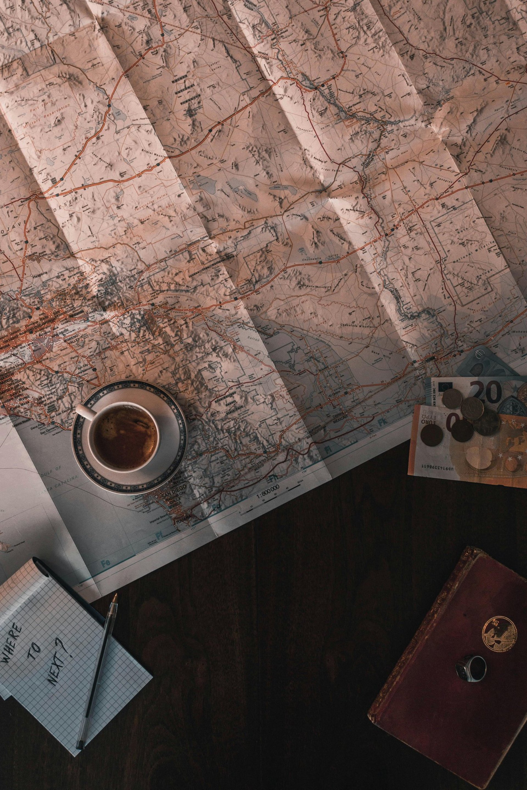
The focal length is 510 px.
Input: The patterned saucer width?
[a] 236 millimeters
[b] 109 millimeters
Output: [b] 109 millimeters
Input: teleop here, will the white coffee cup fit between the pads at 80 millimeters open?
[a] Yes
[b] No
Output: [a] Yes
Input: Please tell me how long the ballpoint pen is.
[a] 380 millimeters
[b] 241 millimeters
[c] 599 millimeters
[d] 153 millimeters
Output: [d] 153 millimeters
